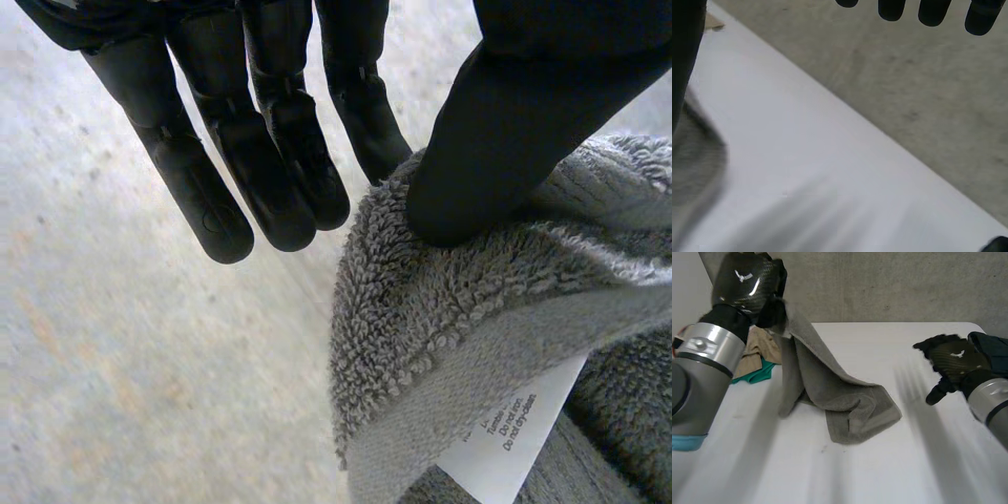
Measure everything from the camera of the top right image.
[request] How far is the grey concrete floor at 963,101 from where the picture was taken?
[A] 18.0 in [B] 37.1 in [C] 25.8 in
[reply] C
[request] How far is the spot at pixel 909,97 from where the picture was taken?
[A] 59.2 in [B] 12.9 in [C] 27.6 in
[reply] C
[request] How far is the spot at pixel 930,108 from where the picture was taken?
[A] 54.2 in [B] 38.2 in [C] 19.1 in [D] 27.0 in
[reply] D
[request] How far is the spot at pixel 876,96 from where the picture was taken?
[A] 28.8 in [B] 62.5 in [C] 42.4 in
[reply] A
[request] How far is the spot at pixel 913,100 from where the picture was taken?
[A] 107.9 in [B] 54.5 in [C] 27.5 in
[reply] C
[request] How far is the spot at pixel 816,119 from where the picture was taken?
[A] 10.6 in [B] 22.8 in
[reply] B
